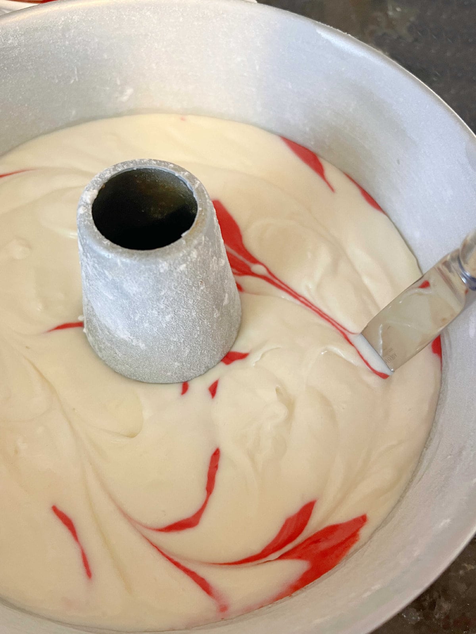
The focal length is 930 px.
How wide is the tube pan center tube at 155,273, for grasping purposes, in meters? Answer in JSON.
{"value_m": 0.054}

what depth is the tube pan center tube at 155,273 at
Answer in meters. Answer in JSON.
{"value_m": 0.322}

